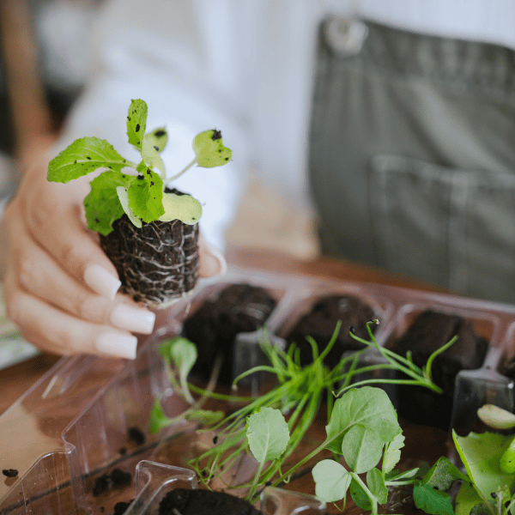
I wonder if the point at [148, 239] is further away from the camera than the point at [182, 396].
No
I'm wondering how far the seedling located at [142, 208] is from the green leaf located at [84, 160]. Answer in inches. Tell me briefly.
It's about 1.2 inches.
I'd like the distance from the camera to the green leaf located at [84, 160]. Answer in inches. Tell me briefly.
About 12.1 inches.
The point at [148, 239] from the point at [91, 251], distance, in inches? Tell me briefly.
Somewhere around 1.7 inches.
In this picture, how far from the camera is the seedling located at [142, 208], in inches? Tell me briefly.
It's 11.8 inches away.
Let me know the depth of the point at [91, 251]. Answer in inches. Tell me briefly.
Somewhere near 13.8 inches.
